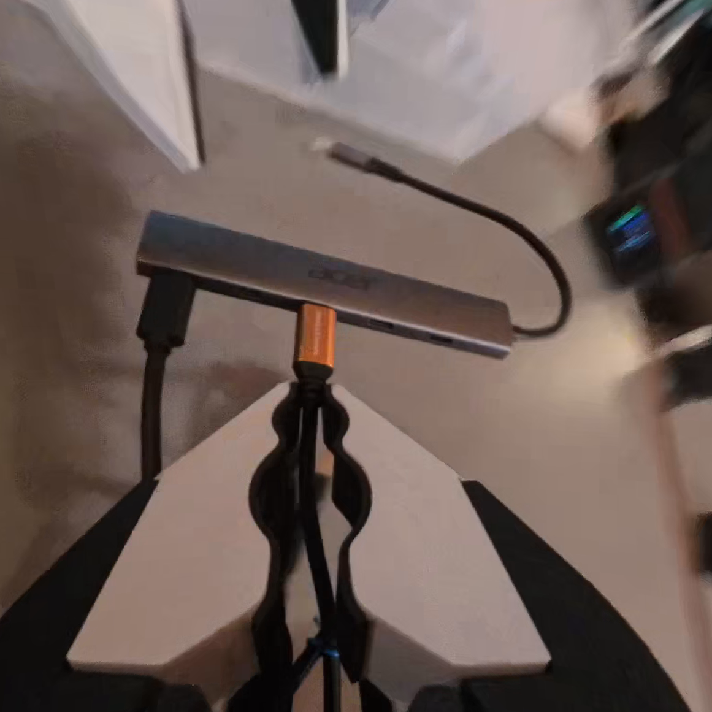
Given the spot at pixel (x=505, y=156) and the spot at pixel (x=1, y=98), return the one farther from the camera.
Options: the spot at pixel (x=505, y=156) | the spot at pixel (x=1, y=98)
the spot at pixel (x=505, y=156)

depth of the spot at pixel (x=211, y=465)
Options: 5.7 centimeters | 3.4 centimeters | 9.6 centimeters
9.6 centimeters

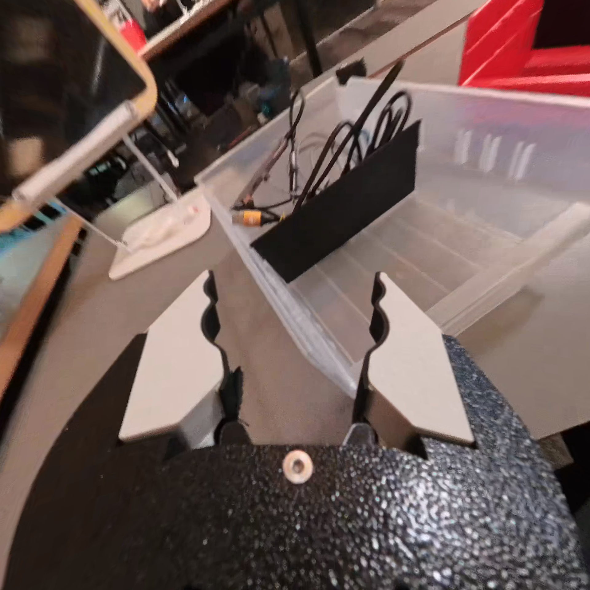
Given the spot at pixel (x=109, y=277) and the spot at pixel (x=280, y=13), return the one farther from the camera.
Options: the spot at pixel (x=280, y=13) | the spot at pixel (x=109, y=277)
the spot at pixel (x=280, y=13)

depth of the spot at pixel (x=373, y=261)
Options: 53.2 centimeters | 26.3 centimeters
26.3 centimeters

